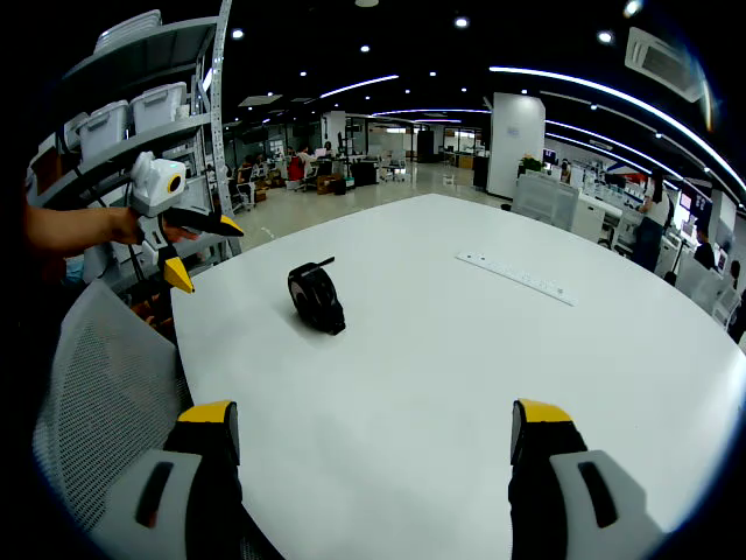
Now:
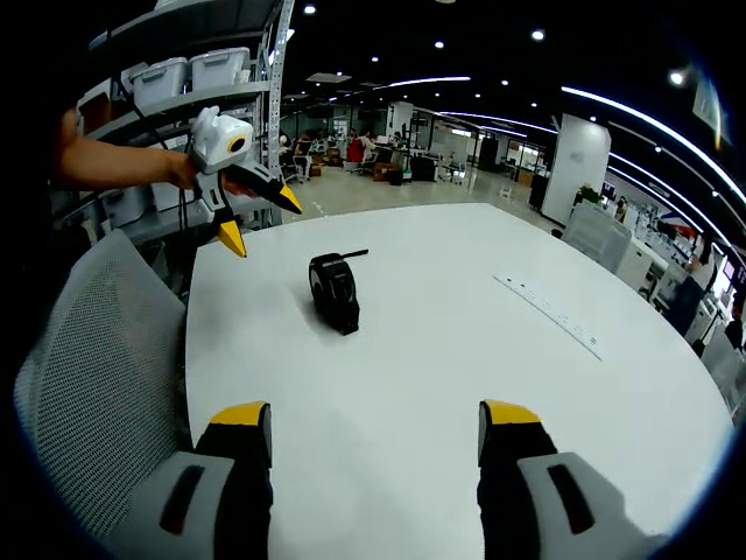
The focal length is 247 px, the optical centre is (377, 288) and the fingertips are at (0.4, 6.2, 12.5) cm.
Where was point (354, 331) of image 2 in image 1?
[342, 330]
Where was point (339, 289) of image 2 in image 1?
[322, 294]
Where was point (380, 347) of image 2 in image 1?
[369, 338]
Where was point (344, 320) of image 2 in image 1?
[331, 321]
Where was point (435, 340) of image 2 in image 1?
[417, 322]
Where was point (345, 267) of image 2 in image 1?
[323, 273]
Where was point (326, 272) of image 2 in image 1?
[307, 280]
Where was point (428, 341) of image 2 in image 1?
[411, 325]
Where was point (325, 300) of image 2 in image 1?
[310, 307]
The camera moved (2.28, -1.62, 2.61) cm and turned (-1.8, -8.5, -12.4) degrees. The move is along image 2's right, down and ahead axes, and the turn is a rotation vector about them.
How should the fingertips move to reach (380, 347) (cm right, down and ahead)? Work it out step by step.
Match in image 1: (369, 338)
Lens distortion: small
Corrected for the turn = (369, 338) rotated by (1.8, 8.5, 12.4) degrees = (396, 331)
Disparity in x = 396 - 380 = 16 px
Pixels from centre = 396 - 377 = 19 px
Depth = (focal length * move right - pixels from centre * move ahead) / disparity = (247 * 2.28 - 19 * 2.61) / 16 = (563.16 - 49.59) / 16 = 513.57 / 16 = 32.1 cm
Right of the camera = (x - centre x) * depth / focal length = (380 - 377) * 32.1 / 247 = 0.4 cm
Down from the camera = (y - centre y) * depth / focal length = (347 - 288) * 32.1 / 247 = 7.7 cm
From the fingertips = (right, down, depth) - fingertips = (0.4, 7.7, 32.1) - (0.4, 6.2, 12.5) = (0.0, 1.5, 19.6) cm
Would the fingertips close on that exact spot? no
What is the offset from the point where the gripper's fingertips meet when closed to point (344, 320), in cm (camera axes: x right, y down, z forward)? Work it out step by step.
Match in image 1: (331, 321)
Lens distortion: small
Corrected for the turn = (331, 321) rotated by (1.8, 8.5, 12.4) degrees = (363, 306)
Disparity in x = 363 - 344 = 19 px
Pixels from centre = 363 - 377 = -14 px
Depth = (focal length * move right - pixels from centre * move ahead) / disparity = (247 * 2.28 - (-14) * 2.61) / 19 = (563.16 - (-36.54)) / 19 = 599.7 / 19 = 31.6 cm
Right of the camera = (x - centre x) * depth / focal length = (344 - 377) * 31.6 / 247 = -4.2 cm
Down from the camera = (y - centre y) * depth / focal length = (320 - 288) * 31.6 / 247 = 4.1 cm
From the fingertips = (right, down, depth) - fingertips = (-4.2, 4.1, 31.6) - (0.4, 6.2, 12.5) = (-4.6, -2.1, 19.1) cm
Would the fingertips close on that exact spot? no
